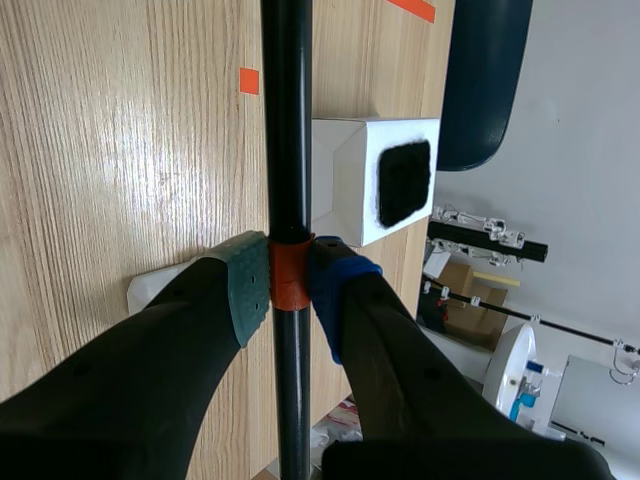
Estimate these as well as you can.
> Report the point-to-point distance between the surface at 529,122 and the surface at 84,370. Measure in inches. Round it.
I get 68 inches.
> Nearer to camera: the surface at 84,370, or the surface at 49,126?
Should be the surface at 84,370.
> Tell me how far it is between the rod at 286,129 and the surface at 23,172. Measure in inches. Round it.
My estimate is 8 inches.
> Report the depth value at the surface at 294,23. Measure in inches. Round it.
Looks like 3 inches.
> camera to the rod at 286,129 distance pls
Measure in inches. Round it.
Maybe 4 inches.
> Looking from the camera, how much further away is the surface at 529,122 than the surface at 23,172? Measure in inches. Round it.
It's 51 inches deeper.
